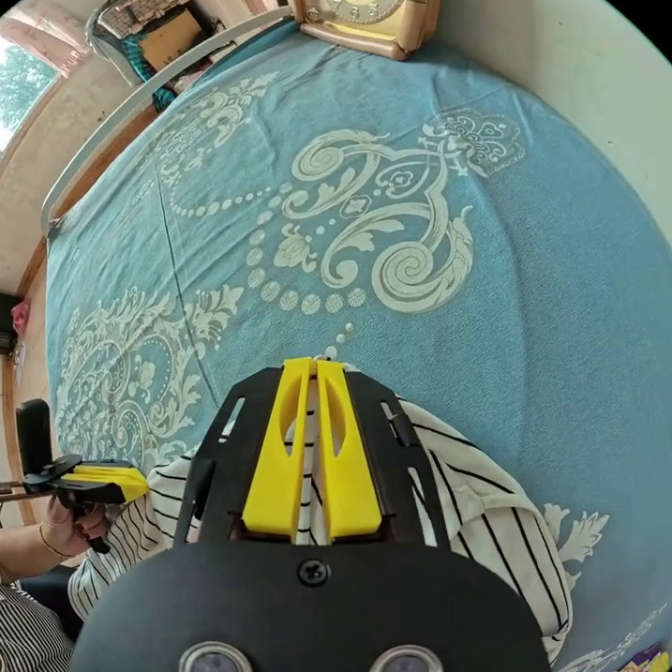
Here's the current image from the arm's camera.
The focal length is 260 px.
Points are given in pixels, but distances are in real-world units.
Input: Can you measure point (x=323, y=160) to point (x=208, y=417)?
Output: 339 mm
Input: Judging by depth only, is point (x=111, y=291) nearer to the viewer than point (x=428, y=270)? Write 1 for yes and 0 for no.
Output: 0
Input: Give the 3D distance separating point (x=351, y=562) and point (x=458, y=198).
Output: 307 mm
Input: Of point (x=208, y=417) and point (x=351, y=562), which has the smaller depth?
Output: point (x=351, y=562)
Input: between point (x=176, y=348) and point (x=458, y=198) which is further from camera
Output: point (x=176, y=348)
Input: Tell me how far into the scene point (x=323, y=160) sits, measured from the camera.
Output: 299 mm
